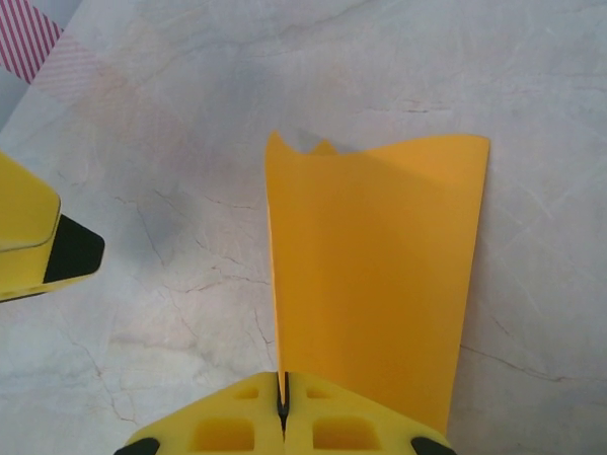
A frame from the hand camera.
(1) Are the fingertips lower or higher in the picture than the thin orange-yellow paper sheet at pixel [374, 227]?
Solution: lower
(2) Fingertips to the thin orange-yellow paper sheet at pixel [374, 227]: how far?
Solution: 7.1 centimeters
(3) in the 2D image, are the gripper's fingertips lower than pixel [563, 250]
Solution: yes
